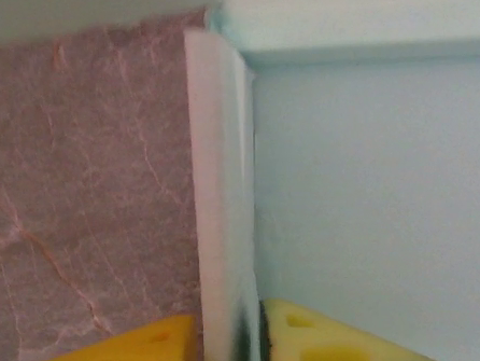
I need the distance between the fingertips and the paper box at [398, 209]. Measure in millimeters.
=> 51
